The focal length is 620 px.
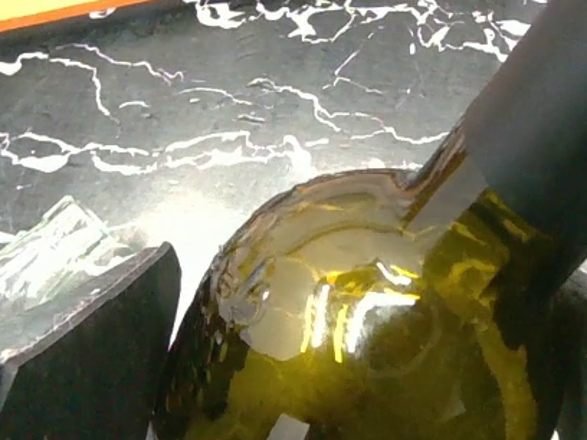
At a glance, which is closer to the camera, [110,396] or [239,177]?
[110,396]

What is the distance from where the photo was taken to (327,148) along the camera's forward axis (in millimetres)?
319

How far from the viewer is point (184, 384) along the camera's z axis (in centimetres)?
11.7

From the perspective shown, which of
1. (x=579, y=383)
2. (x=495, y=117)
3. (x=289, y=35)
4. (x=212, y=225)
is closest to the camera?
(x=495, y=117)

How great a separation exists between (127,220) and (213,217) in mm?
45

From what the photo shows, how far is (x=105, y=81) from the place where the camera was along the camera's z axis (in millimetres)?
360

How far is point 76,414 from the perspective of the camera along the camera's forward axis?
102 millimetres

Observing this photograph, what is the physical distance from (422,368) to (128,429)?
0.202 feet

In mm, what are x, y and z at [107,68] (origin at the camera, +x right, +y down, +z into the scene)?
(-105, -87, 363)

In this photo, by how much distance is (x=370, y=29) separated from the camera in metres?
0.339

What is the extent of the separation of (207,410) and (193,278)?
20.5cm

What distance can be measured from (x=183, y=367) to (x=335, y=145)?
21.4 centimetres

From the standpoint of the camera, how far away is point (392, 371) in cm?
9.1

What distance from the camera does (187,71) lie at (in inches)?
13.86

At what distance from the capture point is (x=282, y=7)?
0.354 m

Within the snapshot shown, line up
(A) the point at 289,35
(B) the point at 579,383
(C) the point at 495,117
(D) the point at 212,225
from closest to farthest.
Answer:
(C) the point at 495,117, (B) the point at 579,383, (D) the point at 212,225, (A) the point at 289,35

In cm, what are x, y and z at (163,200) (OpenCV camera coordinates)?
(-6.6, -1.0, 32.8)

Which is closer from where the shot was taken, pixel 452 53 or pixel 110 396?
pixel 110 396

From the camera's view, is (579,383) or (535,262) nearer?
(535,262)

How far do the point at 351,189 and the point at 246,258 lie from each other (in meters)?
0.022

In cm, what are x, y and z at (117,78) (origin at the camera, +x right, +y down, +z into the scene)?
(-9.8, -8.0, 35.9)

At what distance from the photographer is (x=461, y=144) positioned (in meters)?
0.089

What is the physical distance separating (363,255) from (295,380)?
0.021 metres
